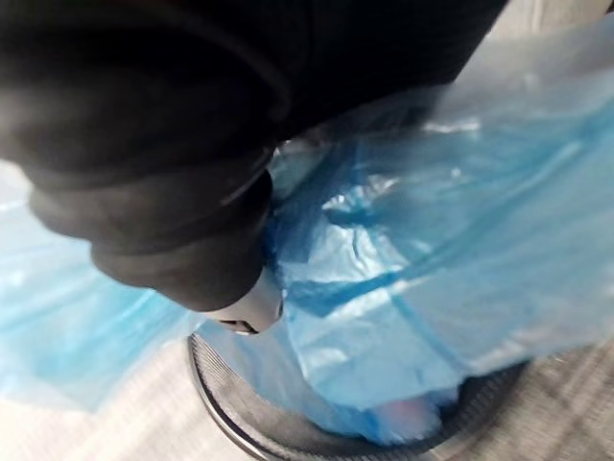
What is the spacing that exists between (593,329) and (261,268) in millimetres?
144

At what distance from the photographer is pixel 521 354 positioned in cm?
12.5

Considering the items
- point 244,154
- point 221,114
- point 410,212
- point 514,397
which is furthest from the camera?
point 514,397

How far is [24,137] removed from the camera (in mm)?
65

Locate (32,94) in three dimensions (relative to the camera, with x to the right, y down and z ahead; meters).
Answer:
(-0.056, -0.031, 0.060)

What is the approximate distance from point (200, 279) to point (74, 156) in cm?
4.3

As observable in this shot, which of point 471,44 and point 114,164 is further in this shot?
point 471,44

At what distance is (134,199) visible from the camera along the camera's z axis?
90 millimetres

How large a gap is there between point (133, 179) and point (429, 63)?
10.7 cm

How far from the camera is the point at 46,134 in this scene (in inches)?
2.60

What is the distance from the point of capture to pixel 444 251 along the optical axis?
4.66 inches

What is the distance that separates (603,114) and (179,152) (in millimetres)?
166

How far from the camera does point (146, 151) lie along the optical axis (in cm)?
7.9

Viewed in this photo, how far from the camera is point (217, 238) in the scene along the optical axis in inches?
2.77

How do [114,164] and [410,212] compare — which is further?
[410,212]

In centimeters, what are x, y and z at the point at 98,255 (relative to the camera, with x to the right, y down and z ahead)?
(-4.7, 0.3, 6.8)

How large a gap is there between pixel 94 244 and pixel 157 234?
0.62 inches

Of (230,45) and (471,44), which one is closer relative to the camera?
(230,45)

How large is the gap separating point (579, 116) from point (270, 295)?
149 mm

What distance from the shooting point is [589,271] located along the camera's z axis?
118mm

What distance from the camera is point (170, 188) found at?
0.09 metres

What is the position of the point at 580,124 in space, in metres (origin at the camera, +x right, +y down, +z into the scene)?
(0.119, -0.049, 0.120)

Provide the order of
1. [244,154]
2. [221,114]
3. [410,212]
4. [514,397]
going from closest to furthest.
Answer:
[244,154], [221,114], [410,212], [514,397]
